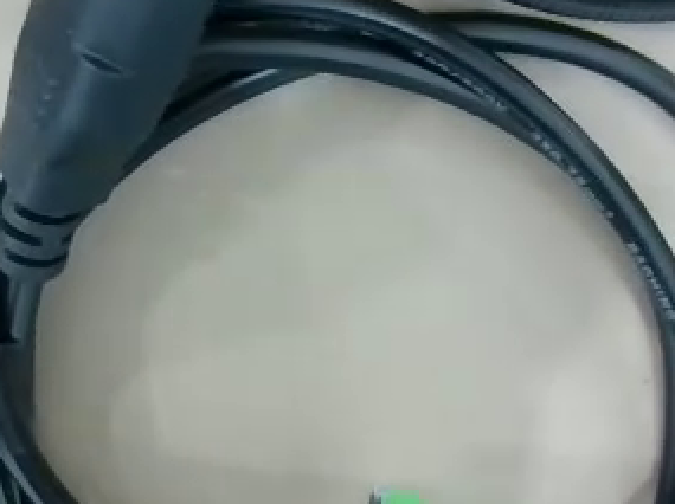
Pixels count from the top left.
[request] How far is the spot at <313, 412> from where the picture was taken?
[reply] It's about 160 millimetres away.
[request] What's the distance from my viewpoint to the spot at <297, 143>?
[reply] 145 millimetres, roughly.
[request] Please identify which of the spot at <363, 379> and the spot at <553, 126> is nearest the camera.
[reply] The spot at <553, 126>, it seems.
